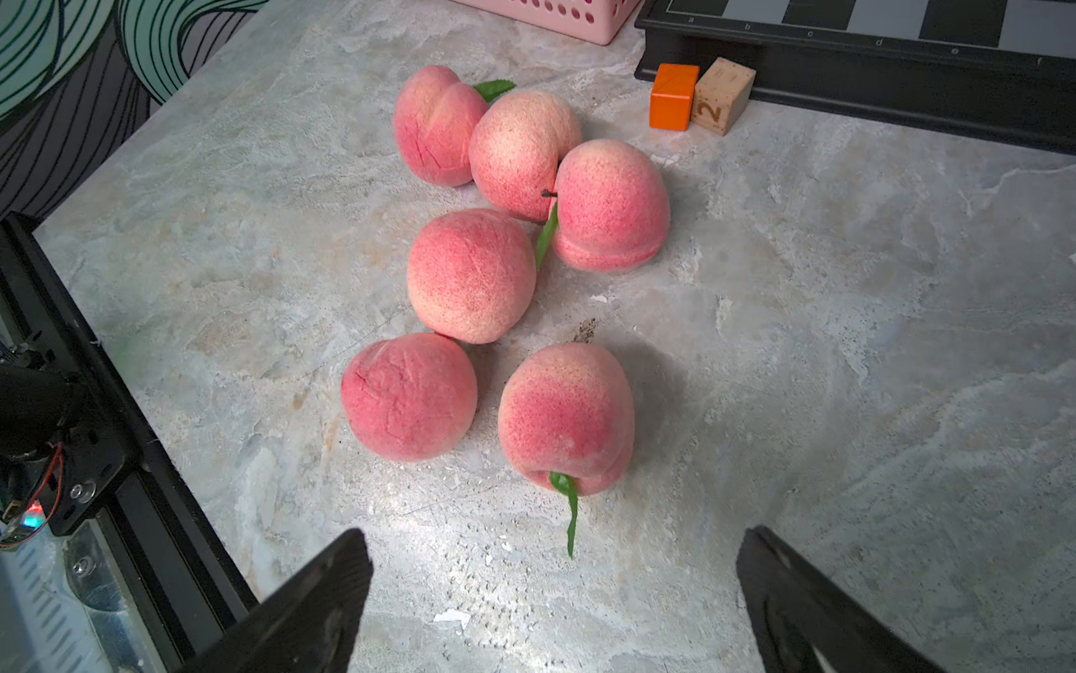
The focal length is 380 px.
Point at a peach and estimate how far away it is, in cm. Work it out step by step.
Location: (409, 388)
Edge pixels: (346, 413), (476, 383)
Span in pixels = √((476 − 346)² + (413 − 383)²) = 133 px
Physical span ≈ 6.8 cm
Distance = focal length × physical span ÷ span in pixels = 380 × 6.8 ÷ 133 = 19.4 cm
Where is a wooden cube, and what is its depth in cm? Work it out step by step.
Location: (723, 90)
Edge pixels: (697, 83), (745, 106)
Span in pixels = √((745 − 697)² + (106 − 83)²) = 53 px
Physical span ≈ 3.7 cm
Distance = focal length × physical span ÷ span in pixels = 380 × 3.7 ÷ 53 = 26.5 cm
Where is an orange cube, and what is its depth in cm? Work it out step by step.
Location: (674, 82)
Edge pixels: (651, 92), (693, 100)
Span in pixels = √((693 − 651)² + (100 − 92)²) = 43 px
Physical span ≈ 3.0 cm
Distance = focal length × physical span ÷ span in pixels = 380 × 3.0 ÷ 43 = 26.5 cm
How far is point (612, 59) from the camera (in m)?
0.330
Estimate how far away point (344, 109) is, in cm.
38.1
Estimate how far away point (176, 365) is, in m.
0.318
